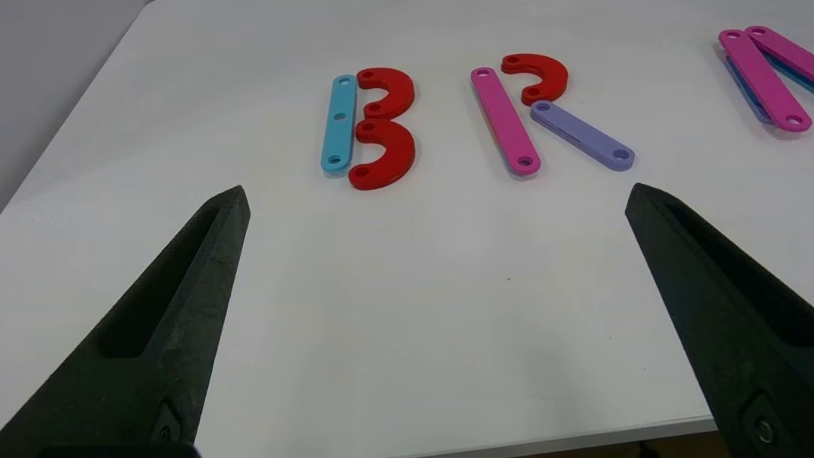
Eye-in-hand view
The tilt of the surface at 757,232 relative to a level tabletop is 0 deg.
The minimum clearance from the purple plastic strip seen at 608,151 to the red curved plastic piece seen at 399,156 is 0.087 m.
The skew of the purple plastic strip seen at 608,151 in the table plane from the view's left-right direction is 57 deg.
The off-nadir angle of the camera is 42 deg.
